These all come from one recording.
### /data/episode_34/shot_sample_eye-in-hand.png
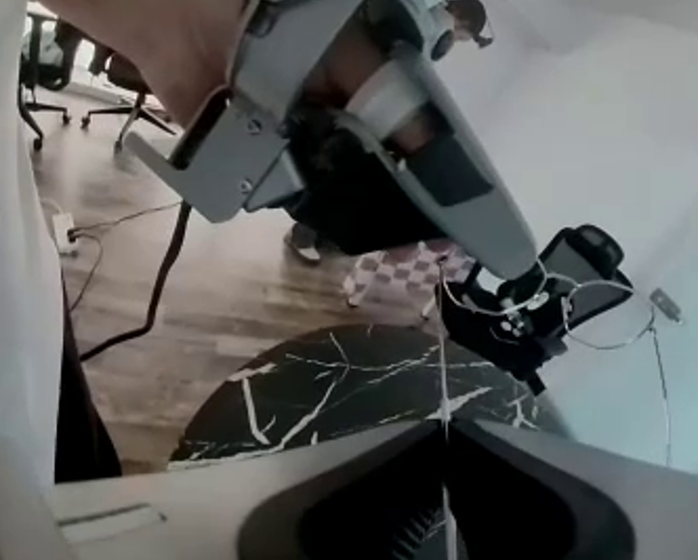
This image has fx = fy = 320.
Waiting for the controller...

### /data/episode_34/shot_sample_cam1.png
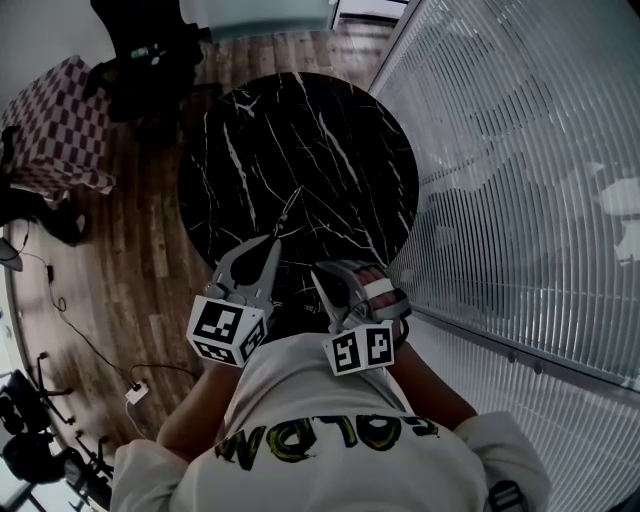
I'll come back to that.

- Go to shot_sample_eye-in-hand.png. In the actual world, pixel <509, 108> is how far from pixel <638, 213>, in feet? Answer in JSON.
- {"answer_ft": 5.1}
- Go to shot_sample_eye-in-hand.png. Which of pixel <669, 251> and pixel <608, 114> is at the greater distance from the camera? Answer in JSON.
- {"answer": "pixel <608, 114>"}
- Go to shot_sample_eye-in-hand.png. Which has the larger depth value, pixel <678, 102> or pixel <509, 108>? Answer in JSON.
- {"answer": "pixel <509, 108>"}
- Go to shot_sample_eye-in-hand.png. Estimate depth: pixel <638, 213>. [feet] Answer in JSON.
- {"answer_ft": 4.0}
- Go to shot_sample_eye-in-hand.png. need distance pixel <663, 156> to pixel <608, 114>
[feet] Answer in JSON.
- {"answer_ft": 1.7}
